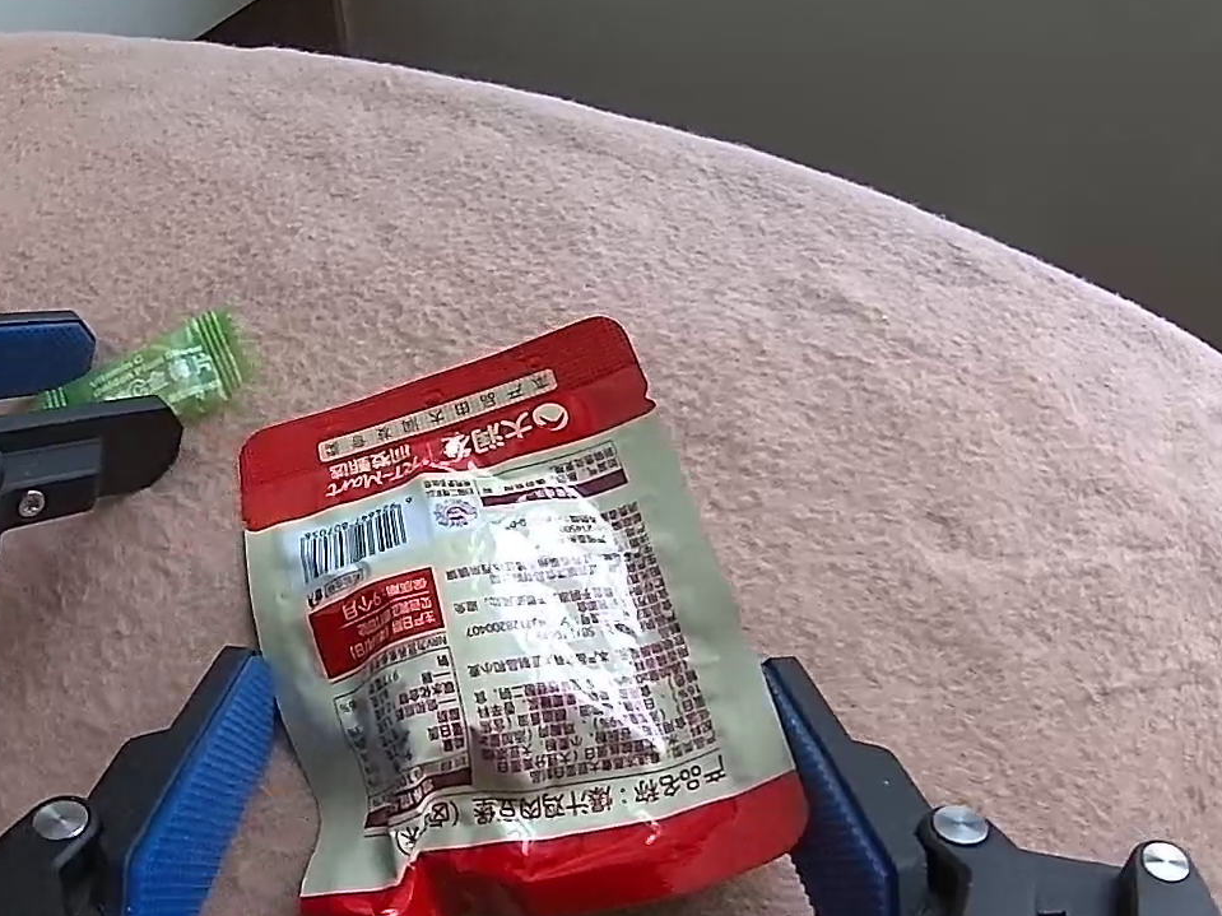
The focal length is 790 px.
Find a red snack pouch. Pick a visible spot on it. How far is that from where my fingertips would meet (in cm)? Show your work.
Where the fingertips would meet: pixel (505, 676), depth ≈ 12.9 cm
Red snack pouch: pixel (510, 636), depth ≈ 11.1 cm
Ahead = object depth - fingertip depth = 11.1 - 12.9 = -1.8 cm
Right of the fingertips ≈ 0.0 cm
Down from the fingertips ≈ -1.1 cm
Straight-line distance = √(ahead² + right² + down²) = √((-1.8)² + 0.0² + (-1.1)²) = 2.1 cm
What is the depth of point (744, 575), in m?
0.131
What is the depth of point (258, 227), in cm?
18.3
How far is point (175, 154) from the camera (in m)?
0.203
